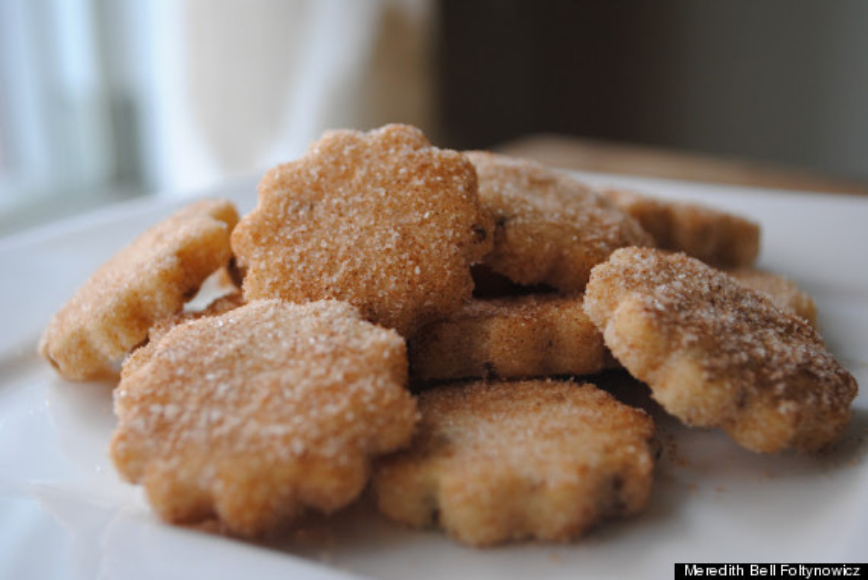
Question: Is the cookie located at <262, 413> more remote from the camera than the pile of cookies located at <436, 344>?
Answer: no

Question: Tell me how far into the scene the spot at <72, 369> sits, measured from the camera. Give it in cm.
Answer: 24.8 centimeters

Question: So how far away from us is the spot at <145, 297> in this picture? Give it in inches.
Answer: 9.7 inches

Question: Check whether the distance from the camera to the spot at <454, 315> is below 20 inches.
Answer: yes

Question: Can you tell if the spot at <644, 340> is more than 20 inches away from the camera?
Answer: no

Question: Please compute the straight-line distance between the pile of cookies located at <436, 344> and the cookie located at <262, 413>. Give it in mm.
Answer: 45 millimeters

